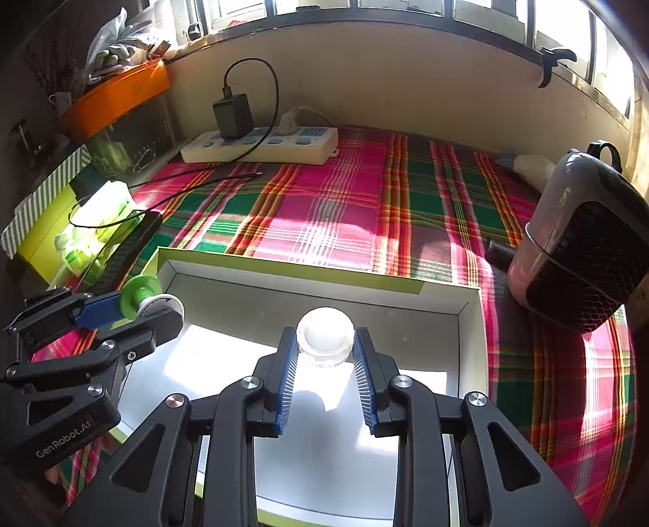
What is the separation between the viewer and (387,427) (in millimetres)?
65

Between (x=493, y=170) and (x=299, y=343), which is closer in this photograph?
(x=299, y=343)

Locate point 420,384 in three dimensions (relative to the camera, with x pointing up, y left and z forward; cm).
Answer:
(-3.8, -3.4, 7.5)

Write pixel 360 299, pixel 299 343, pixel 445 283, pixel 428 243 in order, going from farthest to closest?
pixel 428 243, pixel 360 299, pixel 445 283, pixel 299 343

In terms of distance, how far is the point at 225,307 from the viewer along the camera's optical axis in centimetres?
17.6

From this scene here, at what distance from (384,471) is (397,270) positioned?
0.471 ft

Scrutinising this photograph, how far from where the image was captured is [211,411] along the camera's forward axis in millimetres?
66

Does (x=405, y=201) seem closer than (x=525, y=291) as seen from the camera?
No

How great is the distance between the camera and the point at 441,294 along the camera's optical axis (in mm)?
142

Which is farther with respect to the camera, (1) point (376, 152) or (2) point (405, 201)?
(1) point (376, 152)

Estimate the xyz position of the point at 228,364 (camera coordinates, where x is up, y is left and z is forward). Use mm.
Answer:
(-62, 63, 150)

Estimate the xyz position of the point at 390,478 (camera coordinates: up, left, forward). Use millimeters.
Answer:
(-117, -38, 101)

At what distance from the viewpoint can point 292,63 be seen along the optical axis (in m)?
0.299

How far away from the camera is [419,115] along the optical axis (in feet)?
1.047

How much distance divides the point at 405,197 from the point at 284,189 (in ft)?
0.429

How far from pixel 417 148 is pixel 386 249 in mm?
218

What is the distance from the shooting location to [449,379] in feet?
0.434

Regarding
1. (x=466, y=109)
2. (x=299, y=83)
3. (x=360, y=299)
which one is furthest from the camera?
(x=299, y=83)

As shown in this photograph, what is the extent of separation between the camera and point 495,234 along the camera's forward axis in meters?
0.207

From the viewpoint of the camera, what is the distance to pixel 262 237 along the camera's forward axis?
218 millimetres

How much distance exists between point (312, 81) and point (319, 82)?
12 mm

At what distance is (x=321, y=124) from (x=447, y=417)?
0.416m
